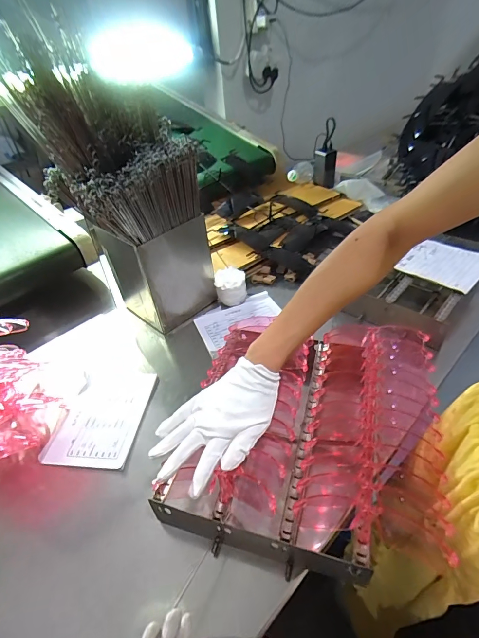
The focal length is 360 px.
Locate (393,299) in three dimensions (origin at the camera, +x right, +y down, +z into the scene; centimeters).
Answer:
(28.1, -3.6, 65.3)

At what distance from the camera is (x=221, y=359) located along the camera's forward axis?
1.768 ft

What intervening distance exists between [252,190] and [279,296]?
0.489m

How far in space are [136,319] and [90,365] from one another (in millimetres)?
150

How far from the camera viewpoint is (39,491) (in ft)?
1.634

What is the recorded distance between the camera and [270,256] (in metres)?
0.867

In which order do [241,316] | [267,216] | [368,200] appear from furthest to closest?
[368,200] → [267,216] → [241,316]

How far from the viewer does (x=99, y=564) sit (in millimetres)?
452

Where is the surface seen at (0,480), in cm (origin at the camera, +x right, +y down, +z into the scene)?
(-34.8, 23.5, 51.8)

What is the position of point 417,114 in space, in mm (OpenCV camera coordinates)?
(503, -578, 1007)

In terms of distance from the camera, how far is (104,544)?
0.461m

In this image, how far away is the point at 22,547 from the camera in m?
0.453

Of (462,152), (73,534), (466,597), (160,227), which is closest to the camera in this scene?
(462,152)

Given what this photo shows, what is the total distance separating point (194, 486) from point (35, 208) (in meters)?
0.839

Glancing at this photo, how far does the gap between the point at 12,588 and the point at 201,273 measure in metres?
0.590

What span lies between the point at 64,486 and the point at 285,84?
1.623 meters

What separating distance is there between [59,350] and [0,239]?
0.324 meters

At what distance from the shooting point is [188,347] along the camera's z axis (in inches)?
27.70

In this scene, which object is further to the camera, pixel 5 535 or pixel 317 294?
pixel 5 535

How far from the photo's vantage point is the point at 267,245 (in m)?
0.908

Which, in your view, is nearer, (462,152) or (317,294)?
(462,152)

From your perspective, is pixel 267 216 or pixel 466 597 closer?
pixel 466 597

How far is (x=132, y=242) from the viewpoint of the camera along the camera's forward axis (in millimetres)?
592
